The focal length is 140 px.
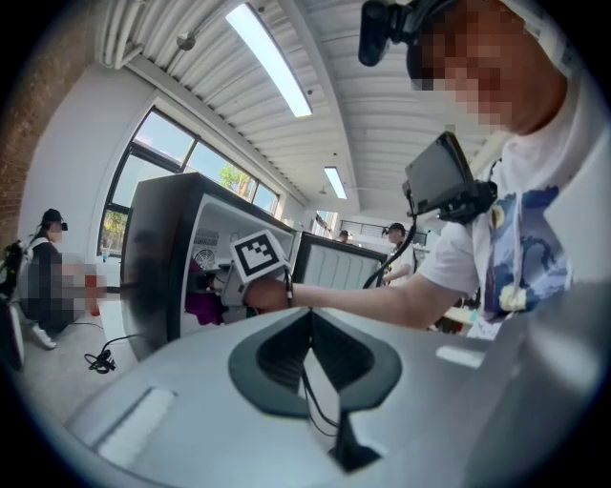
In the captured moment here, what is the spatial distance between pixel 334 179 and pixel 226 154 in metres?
2.076

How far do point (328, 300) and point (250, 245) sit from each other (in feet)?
0.463

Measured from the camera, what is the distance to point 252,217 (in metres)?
0.260

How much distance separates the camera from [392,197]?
9.817 ft

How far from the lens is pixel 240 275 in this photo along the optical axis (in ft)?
0.551

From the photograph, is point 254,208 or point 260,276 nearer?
point 260,276

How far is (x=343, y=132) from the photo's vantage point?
143.7 cm

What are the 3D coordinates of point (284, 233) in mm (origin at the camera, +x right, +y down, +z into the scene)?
(-70, -21, 418)

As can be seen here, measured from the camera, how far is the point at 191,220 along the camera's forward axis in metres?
0.145

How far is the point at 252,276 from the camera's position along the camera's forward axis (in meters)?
0.169

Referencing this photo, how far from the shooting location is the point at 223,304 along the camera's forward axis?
0.525 ft

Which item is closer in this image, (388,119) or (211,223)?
(211,223)

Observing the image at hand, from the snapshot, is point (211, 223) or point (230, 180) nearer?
point (211, 223)

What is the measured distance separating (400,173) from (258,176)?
291.9 cm

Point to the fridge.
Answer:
[158, 256]

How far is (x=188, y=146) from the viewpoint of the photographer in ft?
5.260

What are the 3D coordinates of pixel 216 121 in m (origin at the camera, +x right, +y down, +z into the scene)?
(-1.387, -1.800, 1.585)

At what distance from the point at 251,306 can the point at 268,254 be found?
0.252 ft
